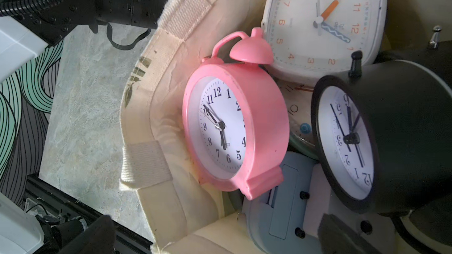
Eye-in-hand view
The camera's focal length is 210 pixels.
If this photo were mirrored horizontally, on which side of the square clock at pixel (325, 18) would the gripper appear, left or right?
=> Right
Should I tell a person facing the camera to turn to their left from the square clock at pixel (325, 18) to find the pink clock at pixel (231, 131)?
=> No
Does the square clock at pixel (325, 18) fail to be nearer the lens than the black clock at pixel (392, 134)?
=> Yes
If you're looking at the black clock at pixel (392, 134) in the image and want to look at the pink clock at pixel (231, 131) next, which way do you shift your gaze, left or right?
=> Left
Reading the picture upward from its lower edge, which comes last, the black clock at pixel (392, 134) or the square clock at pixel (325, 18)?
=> The square clock
